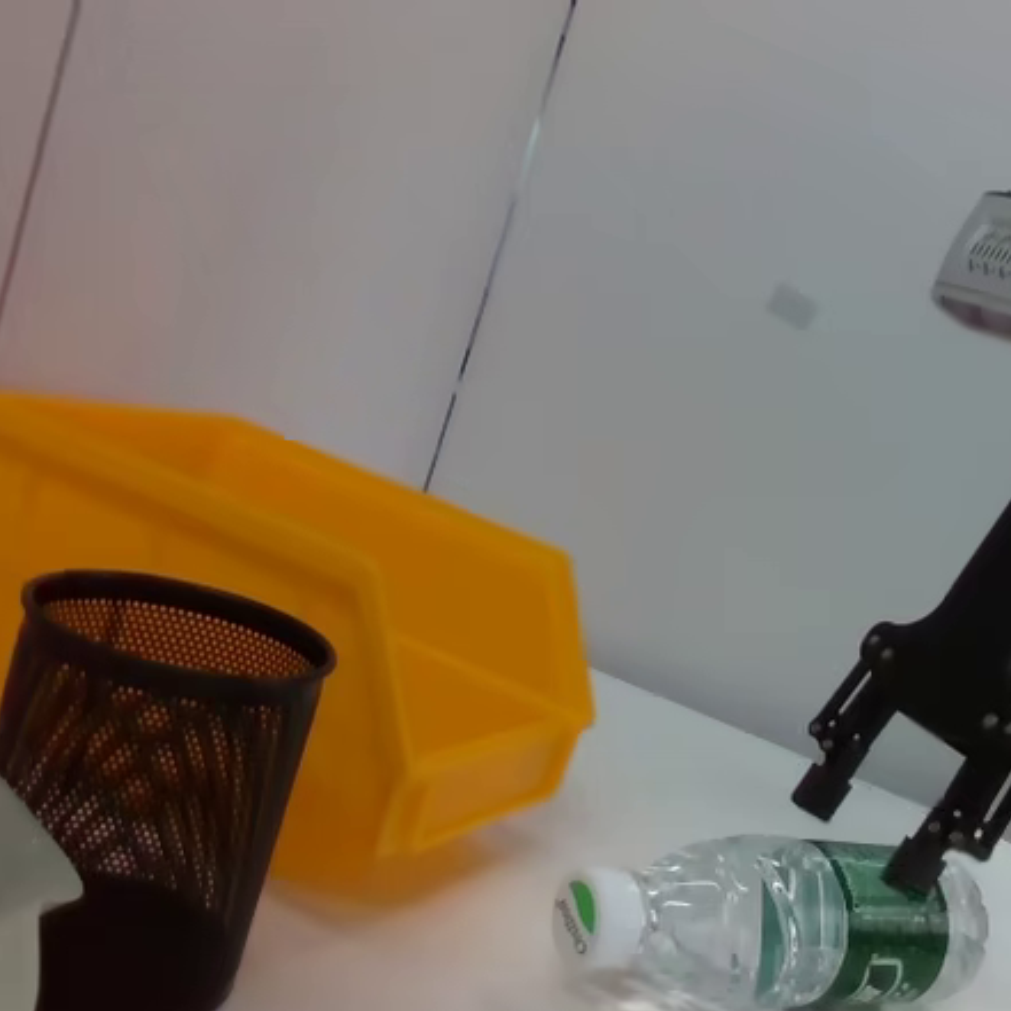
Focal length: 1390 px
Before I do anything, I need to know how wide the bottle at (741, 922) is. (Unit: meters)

0.058

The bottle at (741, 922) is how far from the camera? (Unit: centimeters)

48.0

